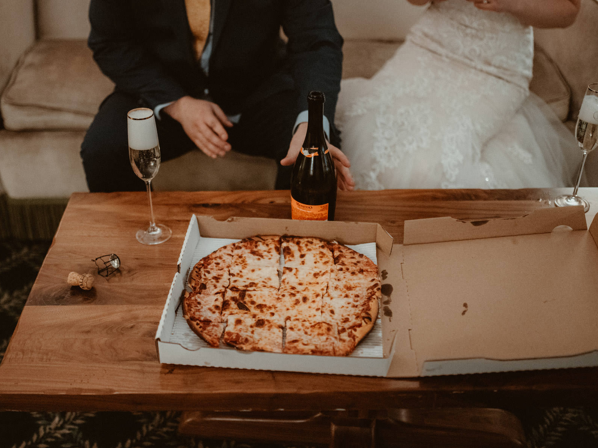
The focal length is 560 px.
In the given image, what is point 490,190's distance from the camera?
130 cm

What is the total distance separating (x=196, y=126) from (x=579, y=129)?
93cm

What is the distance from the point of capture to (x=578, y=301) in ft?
2.99

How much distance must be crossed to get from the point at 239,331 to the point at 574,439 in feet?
3.29

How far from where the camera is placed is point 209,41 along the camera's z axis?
1680 millimetres

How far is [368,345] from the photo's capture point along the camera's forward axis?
865 millimetres

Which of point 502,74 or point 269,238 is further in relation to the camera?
point 502,74

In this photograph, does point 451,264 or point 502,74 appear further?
point 502,74

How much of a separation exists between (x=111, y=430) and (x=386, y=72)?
4.51 feet

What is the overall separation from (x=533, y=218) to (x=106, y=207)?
34.5 inches

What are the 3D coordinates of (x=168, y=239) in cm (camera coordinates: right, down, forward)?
(-27, 3, 113)

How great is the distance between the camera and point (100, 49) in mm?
1655

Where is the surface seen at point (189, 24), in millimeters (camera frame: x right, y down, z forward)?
(-317, -575, 1604)

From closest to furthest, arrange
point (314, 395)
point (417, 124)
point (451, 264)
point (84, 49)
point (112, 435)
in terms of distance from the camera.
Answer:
point (314, 395) → point (451, 264) → point (112, 435) → point (417, 124) → point (84, 49)

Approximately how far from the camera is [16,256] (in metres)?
1.96

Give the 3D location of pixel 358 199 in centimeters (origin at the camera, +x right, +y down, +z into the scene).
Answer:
(13, -5, 126)

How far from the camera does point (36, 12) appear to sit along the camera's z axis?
7.39 ft

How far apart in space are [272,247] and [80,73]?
4.39ft

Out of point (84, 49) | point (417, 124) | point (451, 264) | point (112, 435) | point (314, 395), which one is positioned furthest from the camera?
point (84, 49)

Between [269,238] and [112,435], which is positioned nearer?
[269,238]

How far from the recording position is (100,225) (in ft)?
3.84

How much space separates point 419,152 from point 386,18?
38.5 inches

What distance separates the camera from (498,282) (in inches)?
37.6
